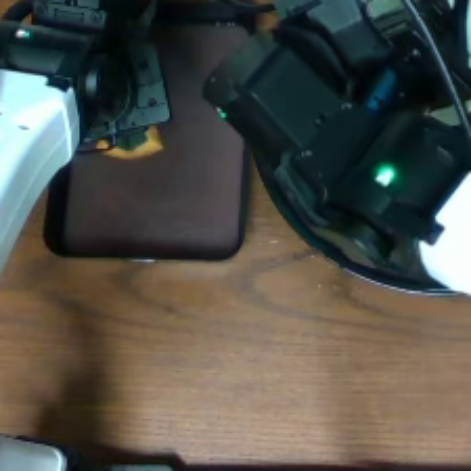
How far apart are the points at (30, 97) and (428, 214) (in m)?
0.237
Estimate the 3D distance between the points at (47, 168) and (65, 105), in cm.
3.8
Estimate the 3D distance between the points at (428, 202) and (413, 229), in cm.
1.7
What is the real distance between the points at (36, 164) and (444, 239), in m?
0.233
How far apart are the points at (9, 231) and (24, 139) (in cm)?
5.1
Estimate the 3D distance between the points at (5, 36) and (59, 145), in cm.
8.3
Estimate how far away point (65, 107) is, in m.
0.562
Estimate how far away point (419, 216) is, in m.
0.498
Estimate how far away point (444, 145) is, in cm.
51.6
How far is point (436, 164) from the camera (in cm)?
51.2
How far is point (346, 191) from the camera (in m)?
0.522
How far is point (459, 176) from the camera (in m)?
0.504
